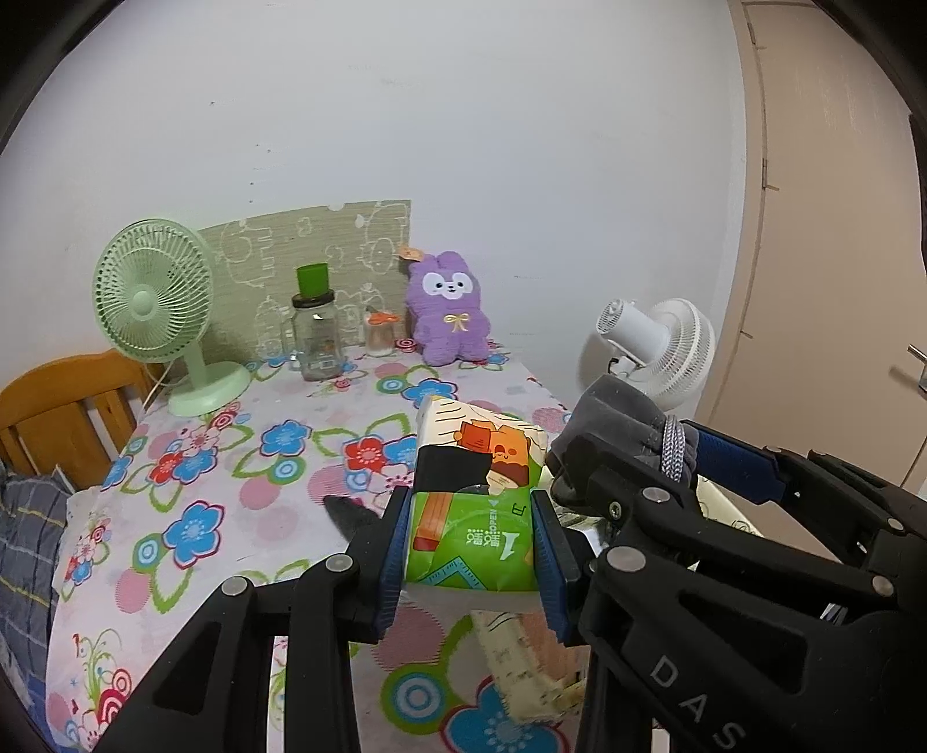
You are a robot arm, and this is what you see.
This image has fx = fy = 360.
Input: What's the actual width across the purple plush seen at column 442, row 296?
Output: 11.9cm.
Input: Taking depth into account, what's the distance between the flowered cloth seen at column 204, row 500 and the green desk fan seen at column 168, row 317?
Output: 25.1cm.
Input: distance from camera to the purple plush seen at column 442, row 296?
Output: 59.4cm.
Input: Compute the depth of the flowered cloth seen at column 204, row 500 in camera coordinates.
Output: 31.8cm.
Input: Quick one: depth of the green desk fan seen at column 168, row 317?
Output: 34.6cm.
